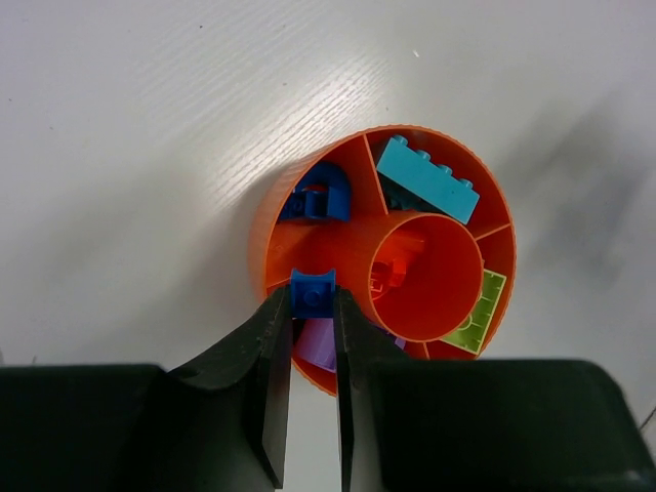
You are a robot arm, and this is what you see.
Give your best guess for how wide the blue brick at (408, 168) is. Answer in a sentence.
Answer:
The width across the blue brick at (408, 168) works out to 2 cm.
